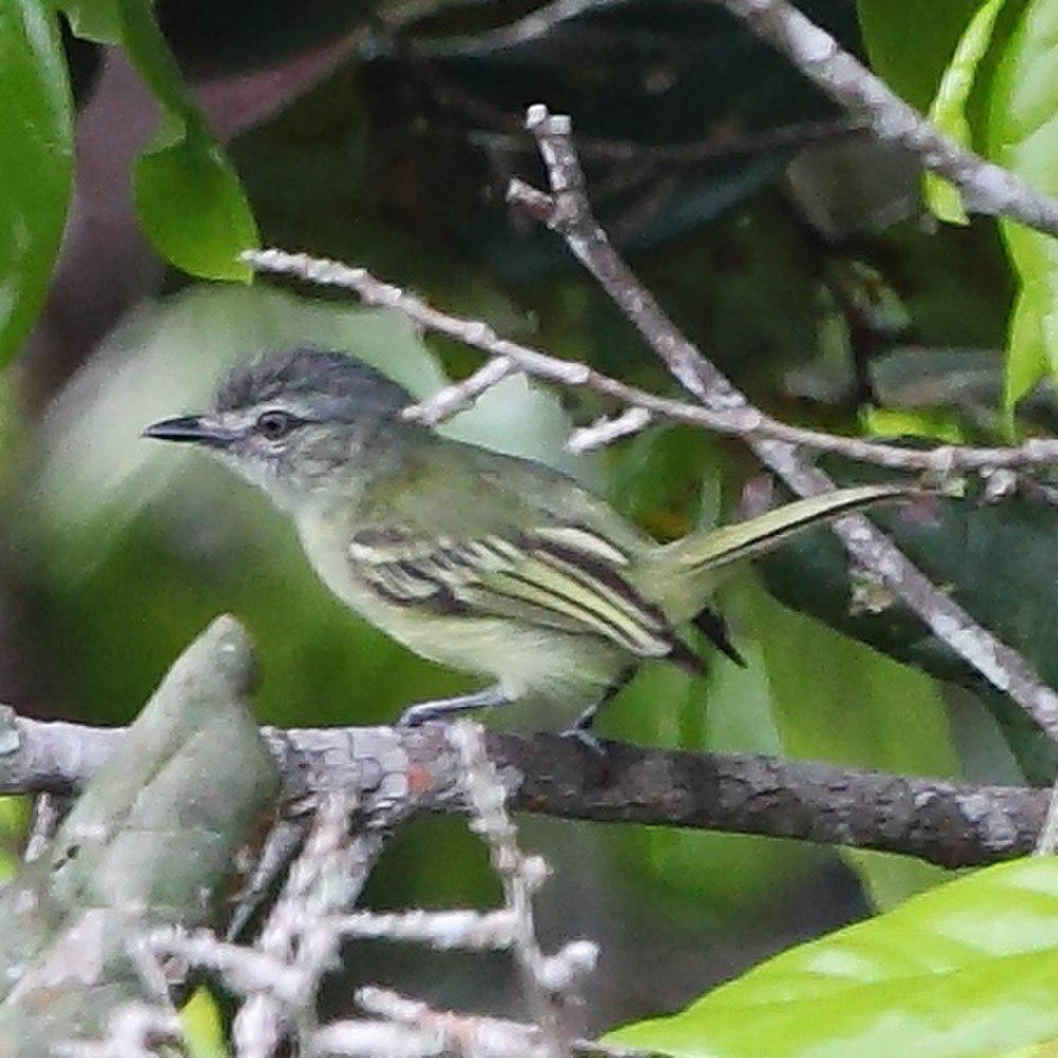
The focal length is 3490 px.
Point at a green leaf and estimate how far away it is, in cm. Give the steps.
Position in the image: (855, 722)
Edge pixels: (760, 588), (941, 877)
Size in the image = √((941 - 760)² + (877 - 588)²) = 341 px
Actual size ≈ 4.5 cm
Distance from the camera = focal length × actual size / size in the image = 3490 × 4.5 / 341 = 46.1 cm
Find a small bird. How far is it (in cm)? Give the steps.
Position in the image: (472, 540)
Edge pixels: (154, 423), (736, 656)
Size in the image = √((736 - 154)² + (656 - 423)²) = 627 px
Actual size ≈ 8.8 cm
Distance from the camera = focal length × actual size / size in the image = 3490 × 8.8 / 627 = 49.0 cm
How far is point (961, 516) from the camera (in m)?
0.440
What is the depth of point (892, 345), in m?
0.488
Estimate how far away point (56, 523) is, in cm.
51.0
